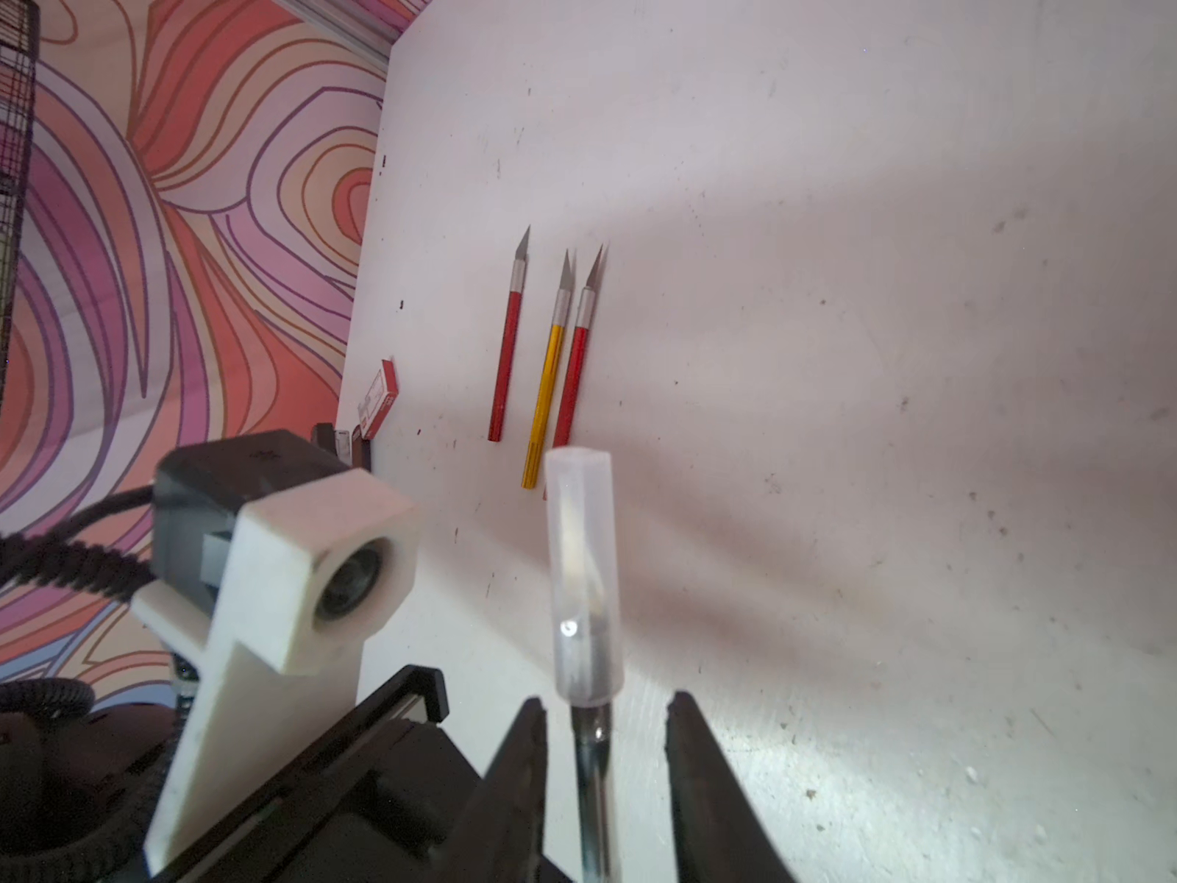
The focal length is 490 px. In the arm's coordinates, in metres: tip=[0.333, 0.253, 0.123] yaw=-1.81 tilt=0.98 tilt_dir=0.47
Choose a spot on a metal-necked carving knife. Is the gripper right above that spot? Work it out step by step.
Metal-necked carving knife: pixel (594, 771)
Spot straight below the gripper: (614, 722)
Gap right in the image ≈ -0.003 m
Gap up in the image ≈ -0.008 m
Image right, in the arm's axes = (cos(yaw), sin(yaw)) = (cos(-1.81), sin(-1.81)) = (-0.237, -0.972)
Image up, in the arm's axes = (-sin(yaw), cos(yaw)) = (0.972, -0.237)
Move = gap right × image right + gap up × image up = -0.003 × (-0.237, -0.972) + (-0.008) × (0.972, -0.237) = (-0.007, 0.005) m
Target = tip + move = (0.333, 0.253) + (-0.007, 0.005) = (0.326, 0.258) m
Length of the move = √((-0.007)² + 0.005²) = 0.009 m
Lined up (within 0.02 m)? 0.009 < 0.02, so yes
